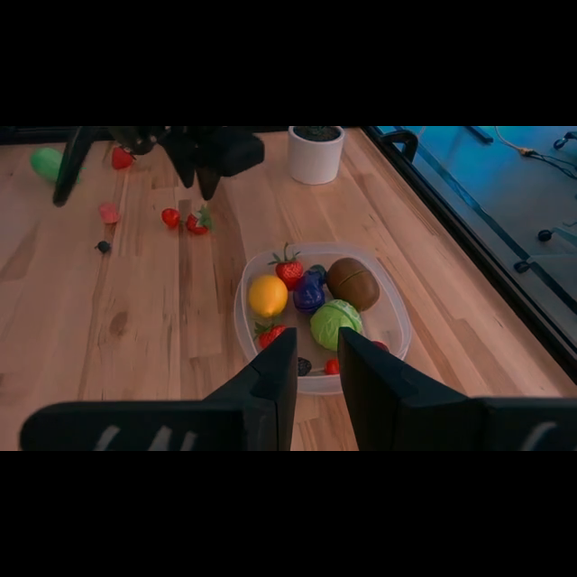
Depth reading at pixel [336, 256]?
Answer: It's roughly 40.2 cm from the lens.
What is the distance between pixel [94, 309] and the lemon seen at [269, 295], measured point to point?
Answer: Somewhere around 20.4 cm.
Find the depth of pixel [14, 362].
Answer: Roughly 28.8 cm from the viewpoint.
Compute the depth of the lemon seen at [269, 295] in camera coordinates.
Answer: Estimated at 31.1 cm.
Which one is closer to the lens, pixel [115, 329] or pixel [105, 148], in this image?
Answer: That's pixel [115, 329].
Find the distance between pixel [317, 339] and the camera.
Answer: About 30.2 cm.
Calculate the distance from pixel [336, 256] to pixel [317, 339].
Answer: 14.4 cm or so.
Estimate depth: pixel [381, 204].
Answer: Somewhere near 50.3 cm.
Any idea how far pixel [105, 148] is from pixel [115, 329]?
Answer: That's roughly 42.8 cm.
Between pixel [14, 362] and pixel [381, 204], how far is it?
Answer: 52.7 cm
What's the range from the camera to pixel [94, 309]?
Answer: It's about 33.3 cm away.
